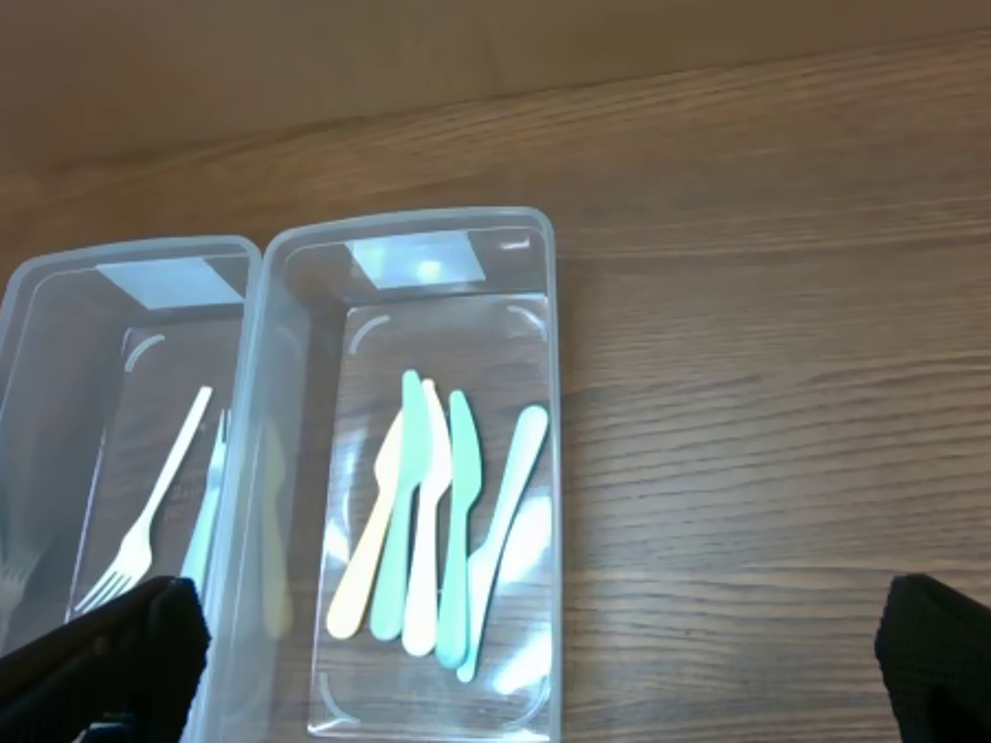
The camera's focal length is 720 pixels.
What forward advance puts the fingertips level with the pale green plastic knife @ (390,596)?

About 27.2 centimeters.

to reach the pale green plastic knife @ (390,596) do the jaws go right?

No.

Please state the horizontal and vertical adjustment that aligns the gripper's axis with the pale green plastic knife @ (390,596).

Left by 9.2 centimeters / down by 26.2 centimeters.

